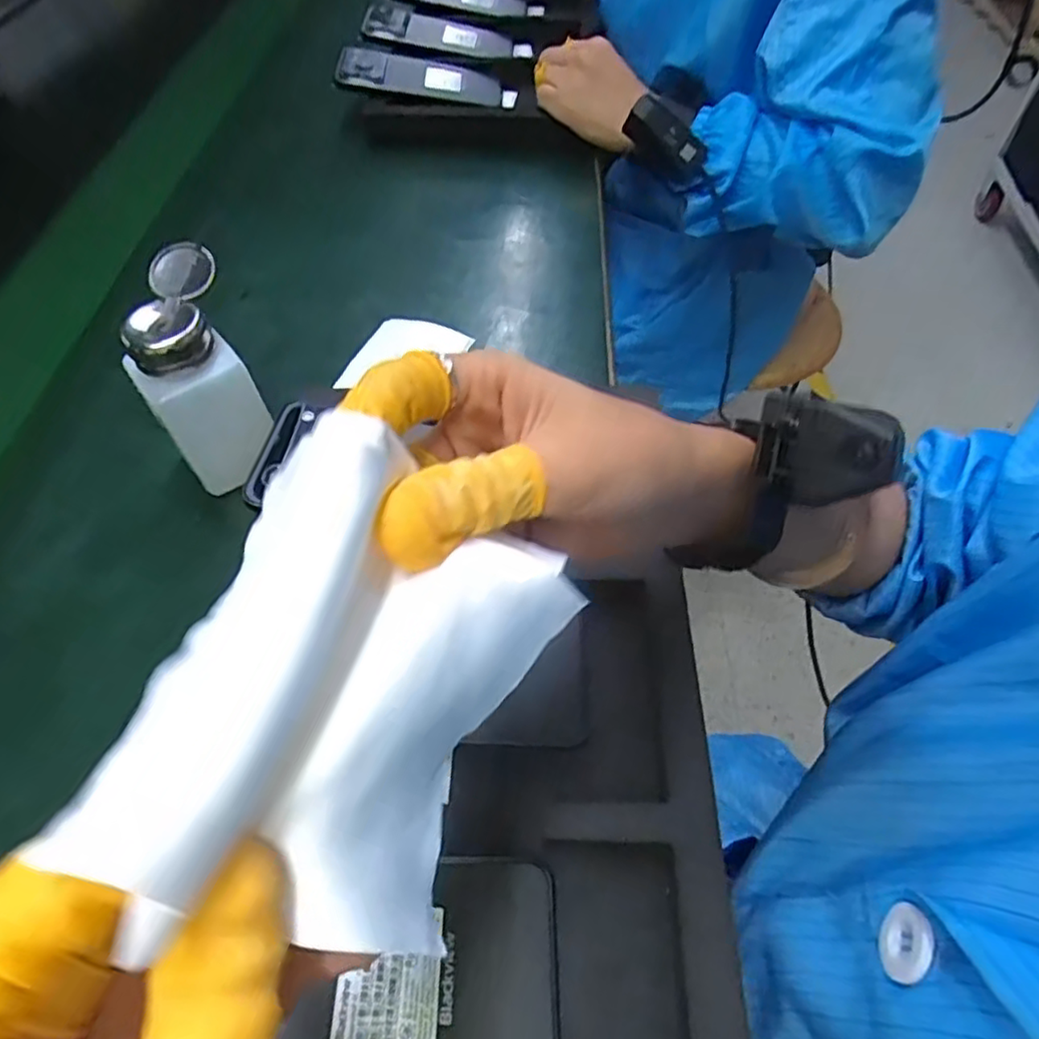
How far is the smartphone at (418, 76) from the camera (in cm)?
64.3
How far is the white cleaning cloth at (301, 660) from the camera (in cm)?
13.3
